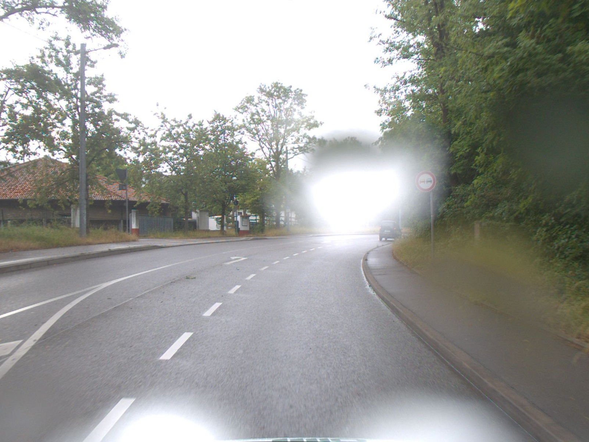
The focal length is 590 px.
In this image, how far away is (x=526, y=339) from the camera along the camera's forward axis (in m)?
7.05

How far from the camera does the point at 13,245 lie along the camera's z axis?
20.9 m

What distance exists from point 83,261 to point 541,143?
13.9 m

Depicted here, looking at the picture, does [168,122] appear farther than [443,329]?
Yes

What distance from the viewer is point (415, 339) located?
8.09 m

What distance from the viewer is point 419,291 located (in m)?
12.1

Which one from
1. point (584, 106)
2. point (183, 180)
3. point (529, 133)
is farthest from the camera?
point (183, 180)

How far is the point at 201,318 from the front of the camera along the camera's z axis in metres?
9.23

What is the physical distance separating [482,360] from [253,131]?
58552mm

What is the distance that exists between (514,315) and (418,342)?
1.86 meters

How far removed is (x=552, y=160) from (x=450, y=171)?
10515 millimetres

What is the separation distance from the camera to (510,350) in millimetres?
6556

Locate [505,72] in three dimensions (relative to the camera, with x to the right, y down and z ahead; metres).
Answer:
(3.23, -2.16, 9.10)

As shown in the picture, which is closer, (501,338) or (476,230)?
(501,338)

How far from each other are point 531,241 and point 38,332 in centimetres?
966

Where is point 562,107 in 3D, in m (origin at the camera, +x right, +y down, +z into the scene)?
(3.41, -1.37, 7.58)

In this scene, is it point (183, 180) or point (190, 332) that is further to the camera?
point (183, 180)

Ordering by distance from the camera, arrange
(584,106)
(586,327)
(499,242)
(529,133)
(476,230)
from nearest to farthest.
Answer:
(586,327)
(584,106)
(529,133)
(499,242)
(476,230)

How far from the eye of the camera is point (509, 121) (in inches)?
423

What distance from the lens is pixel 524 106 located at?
10214mm

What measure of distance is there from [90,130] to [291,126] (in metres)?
37.2

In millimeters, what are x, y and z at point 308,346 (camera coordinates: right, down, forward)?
(171, 1489, 7418)

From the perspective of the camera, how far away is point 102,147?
94.2ft
